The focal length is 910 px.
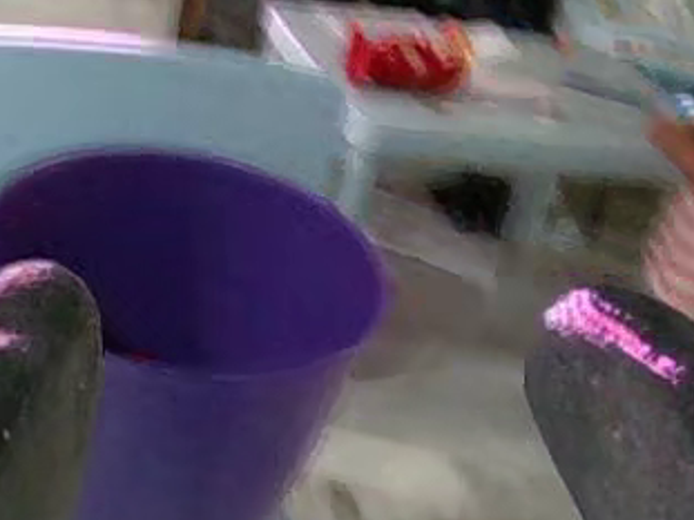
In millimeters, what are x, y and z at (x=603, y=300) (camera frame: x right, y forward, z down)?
(24, 90, 4)

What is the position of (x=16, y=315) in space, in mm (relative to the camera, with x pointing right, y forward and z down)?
(-30, 81, 5)

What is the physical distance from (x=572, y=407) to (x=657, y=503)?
1.7cm

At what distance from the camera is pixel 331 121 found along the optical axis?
0.887m

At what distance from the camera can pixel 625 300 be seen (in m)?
0.089

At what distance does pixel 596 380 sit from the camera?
90 mm

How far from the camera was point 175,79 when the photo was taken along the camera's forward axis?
2.714 feet

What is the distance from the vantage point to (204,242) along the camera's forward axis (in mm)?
807

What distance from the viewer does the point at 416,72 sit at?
1.309 meters

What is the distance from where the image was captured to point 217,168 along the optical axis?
2.579ft

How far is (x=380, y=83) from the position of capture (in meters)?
1.320

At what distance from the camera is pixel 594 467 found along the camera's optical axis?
92 mm

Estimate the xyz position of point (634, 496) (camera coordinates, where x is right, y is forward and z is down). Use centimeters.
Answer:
(2.5, 8.4, 2.1)
